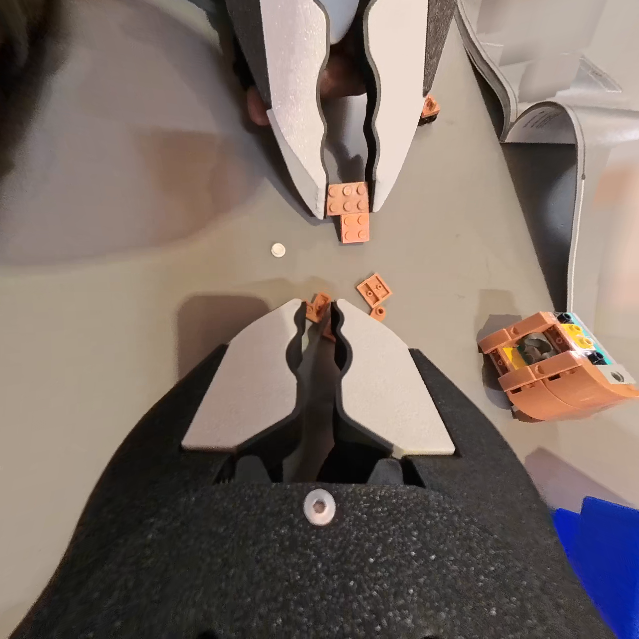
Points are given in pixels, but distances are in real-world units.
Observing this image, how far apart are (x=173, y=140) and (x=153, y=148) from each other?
12 mm

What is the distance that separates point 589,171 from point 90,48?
12.54 inches

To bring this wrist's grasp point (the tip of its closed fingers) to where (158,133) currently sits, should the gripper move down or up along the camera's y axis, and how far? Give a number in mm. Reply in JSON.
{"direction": "up", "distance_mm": 103}

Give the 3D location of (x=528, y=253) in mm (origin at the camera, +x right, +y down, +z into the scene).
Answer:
(152, -48, 195)

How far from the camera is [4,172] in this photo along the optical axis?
139 mm

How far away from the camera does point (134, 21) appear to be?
175mm

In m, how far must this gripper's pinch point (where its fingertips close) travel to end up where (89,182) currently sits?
0.141

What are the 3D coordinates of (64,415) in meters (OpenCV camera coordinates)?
(-0.114, 0.043, 0.120)

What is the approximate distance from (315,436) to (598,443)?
0.182 meters

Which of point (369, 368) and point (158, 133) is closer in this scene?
point (369, 368)

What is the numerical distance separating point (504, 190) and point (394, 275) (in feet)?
0.400

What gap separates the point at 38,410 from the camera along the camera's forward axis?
11.9cm

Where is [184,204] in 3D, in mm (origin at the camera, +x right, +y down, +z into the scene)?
(-78, -66, 154)

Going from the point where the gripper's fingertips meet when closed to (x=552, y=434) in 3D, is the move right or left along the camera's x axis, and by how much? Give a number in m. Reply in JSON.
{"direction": "right", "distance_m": 0.144}

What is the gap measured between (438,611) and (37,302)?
0.184 meters

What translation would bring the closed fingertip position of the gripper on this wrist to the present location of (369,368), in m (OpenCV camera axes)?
(0.017, 0.024, -0.057)

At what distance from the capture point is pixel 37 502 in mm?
112

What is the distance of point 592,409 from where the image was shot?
0.133 m

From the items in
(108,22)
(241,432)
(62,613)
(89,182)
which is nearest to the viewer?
(62,613)

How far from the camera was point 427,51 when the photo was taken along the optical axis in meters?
0.120

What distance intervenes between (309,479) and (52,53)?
28.3cm

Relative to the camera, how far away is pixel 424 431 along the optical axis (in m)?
0.068

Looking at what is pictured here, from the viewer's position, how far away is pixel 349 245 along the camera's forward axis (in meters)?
0.169

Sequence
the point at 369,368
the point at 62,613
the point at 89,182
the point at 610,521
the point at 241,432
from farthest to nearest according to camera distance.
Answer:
the point at 89,182 > the point at 610,521 > the point at 369,368 > the point at 241,432 > the point at 62,613

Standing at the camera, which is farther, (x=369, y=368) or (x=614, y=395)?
(x=614, y=395)

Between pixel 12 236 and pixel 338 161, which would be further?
pixel 338 161

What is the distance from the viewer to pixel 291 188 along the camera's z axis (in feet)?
0.556
